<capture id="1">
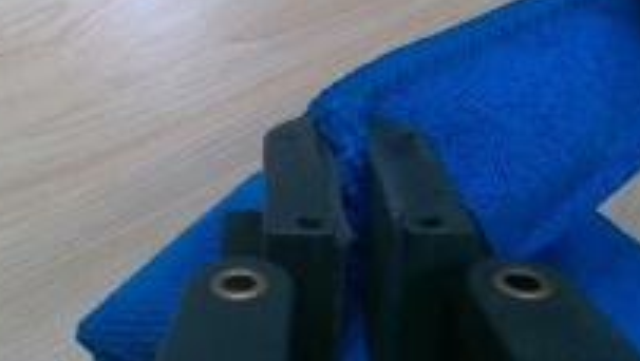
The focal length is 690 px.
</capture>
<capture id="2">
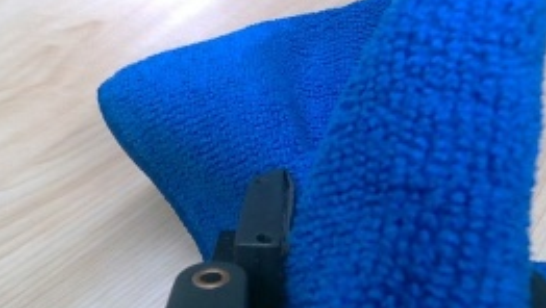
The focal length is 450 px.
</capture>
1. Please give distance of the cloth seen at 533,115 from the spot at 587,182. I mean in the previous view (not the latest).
29 mm
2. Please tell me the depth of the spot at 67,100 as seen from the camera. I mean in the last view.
209 mm
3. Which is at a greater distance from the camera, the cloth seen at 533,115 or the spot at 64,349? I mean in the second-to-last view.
The spot at 64,349
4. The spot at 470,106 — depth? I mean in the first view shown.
124 mm
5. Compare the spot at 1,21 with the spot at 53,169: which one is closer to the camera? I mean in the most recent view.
The spot at 53,169
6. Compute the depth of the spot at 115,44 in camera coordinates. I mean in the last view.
227 mm
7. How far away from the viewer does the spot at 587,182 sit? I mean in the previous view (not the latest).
152 mm
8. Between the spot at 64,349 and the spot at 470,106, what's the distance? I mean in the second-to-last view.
120 mm
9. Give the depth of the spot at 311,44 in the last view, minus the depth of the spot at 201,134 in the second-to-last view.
-69 mm
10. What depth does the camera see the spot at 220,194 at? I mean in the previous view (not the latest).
213 mm
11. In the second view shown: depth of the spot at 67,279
167 mm
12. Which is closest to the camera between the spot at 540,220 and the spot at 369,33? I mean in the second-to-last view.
The spot at 540,220
